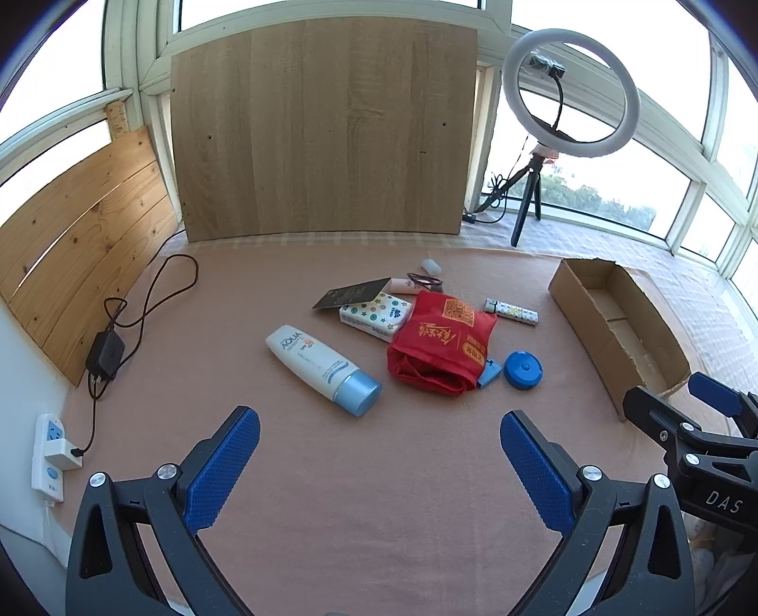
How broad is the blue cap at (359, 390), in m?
Something like 0.04 meters.
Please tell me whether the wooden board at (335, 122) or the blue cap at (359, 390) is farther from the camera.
The wooden board, it's more distant.
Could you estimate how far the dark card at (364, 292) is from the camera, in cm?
36 centimeters.
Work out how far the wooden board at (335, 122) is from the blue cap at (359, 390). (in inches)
My estimate is 16 inches.
